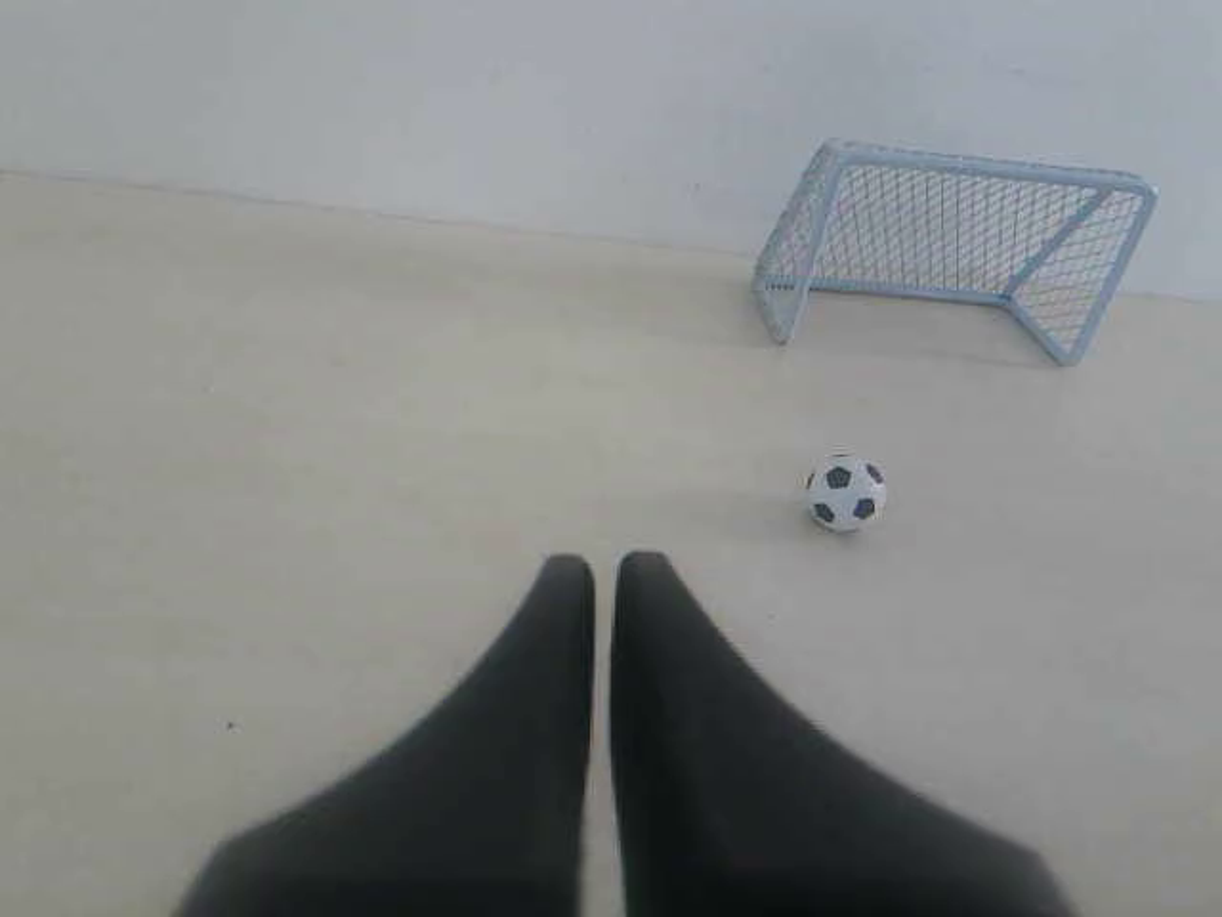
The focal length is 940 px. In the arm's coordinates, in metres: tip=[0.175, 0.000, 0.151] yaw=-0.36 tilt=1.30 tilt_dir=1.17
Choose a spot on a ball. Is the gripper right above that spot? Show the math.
Ball: at (844, 491)
Spot straight below the gripper: below the picture
Gap right in the picture ≈ 0.128 m
Gap up in the picture ≈ 0.239 m
Picture right, in the arm's axes = (cos(yaw), sin(yaw)) = (cos(-0.36), sin(-0.36)) = (0.936, -0.352)
Picture up, in the arm's axes = (-sin(yaw), cos(yaw)) = (0.352, 0.936)
Move = gap right × picture right + gap up × picture up = 0.128 × (0.936, -0.352) + 0.239 × (0.352, 0.936) = (0.204, 0.179) m
Target = tip + move = (0.175, 0.000) + (0.204, 0.179) = (0.379, 0.179) m
Length of the move = √(0.204² + 0.179²) = 0.271 m
Lined up (within 0.02 m)? 0.271 ≥ 0.02, so no
